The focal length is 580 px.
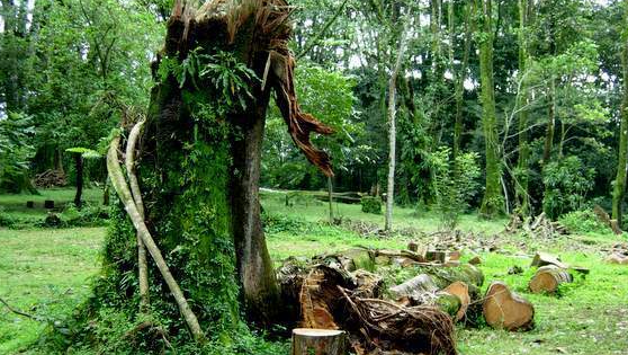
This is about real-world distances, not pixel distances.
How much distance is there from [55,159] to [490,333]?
27.6 metres

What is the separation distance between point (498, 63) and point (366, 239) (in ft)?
79.1

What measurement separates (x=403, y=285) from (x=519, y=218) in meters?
14.9

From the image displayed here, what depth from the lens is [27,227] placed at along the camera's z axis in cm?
1522

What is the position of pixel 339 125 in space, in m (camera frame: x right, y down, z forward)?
(0.74, -1.50, 16.82)

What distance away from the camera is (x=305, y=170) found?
29529 millimetres

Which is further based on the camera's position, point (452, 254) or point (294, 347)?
point (452, 254)

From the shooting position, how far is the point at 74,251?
37.7 feet

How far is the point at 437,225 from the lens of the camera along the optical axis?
63.5 ft

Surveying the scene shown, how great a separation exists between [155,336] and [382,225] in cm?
1438

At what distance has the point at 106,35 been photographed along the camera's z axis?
56.8 feet

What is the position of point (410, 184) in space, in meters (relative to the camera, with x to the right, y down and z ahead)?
(4.88, 0.34, 29.25)

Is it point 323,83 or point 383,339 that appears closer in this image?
point 383,339

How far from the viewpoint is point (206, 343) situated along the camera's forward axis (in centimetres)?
482

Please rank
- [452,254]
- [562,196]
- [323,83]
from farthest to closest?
[562,196], [323,83], [452,254]

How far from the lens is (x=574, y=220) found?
19.7 m

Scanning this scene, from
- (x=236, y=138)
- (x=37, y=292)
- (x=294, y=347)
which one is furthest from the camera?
(x=37, y=292)

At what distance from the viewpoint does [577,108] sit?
2194 centimetres

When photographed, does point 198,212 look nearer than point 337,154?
Yes

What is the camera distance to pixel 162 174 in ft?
17.8

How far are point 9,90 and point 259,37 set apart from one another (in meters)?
16.4

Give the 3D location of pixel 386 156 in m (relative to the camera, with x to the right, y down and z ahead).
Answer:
(4.03, -1.18, 32.02)

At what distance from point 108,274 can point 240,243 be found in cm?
125
